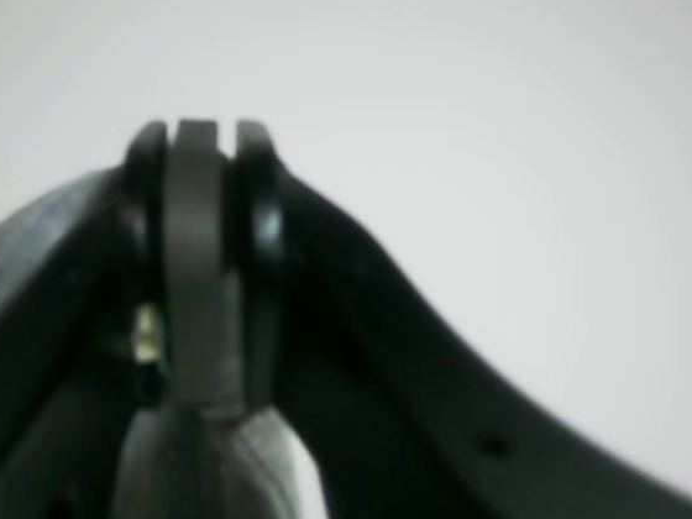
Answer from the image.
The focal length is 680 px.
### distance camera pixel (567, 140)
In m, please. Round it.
Maybe 0.60 metres.

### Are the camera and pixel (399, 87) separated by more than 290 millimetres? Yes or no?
yes

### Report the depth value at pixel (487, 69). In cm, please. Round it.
Around 60 centimetres.

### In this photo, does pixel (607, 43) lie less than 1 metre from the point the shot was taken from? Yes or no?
yes

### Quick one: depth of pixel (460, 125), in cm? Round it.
Around 60 centimetres.

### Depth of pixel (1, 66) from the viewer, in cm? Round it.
Its depth is about 61 centimetres.

